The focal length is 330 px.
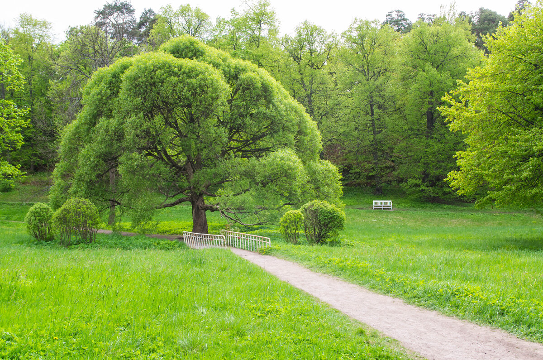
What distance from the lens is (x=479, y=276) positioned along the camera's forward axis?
22.9ft

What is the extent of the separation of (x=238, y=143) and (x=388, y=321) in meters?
15.6

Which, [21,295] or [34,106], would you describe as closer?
[21,295]

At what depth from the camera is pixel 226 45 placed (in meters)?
32.3

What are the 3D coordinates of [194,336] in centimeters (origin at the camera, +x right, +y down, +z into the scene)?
(-85, 173, 366)

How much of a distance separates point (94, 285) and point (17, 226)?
20.5 meters

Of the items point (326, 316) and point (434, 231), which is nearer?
point (326, 316)

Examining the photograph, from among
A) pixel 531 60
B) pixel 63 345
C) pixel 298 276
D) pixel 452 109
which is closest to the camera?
pixel 63 345

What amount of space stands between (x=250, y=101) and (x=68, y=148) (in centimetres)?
948

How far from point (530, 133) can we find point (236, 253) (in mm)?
11391

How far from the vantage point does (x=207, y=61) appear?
1630 cm

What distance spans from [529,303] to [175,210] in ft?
95.5

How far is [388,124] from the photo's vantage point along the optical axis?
35438 mm

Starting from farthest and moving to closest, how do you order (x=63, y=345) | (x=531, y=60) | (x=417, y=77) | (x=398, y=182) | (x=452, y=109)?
(x=398, y=182), (x=417, y=77), (x=452, y=109), (x=531, y=60), (x=63, y=345)

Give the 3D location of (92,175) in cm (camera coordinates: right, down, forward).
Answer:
(-828, -19, 1538)

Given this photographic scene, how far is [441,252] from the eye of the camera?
10.4 meters

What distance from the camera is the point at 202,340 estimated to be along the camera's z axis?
3613mm

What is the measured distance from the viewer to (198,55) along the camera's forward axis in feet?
54.7

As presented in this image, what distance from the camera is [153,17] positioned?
44.9m

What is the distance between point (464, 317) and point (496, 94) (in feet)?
39.2

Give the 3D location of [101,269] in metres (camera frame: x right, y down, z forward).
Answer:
(-3.15, 1.66, 6.13)

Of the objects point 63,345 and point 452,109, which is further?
point 452,109

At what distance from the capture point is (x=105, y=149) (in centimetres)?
1487
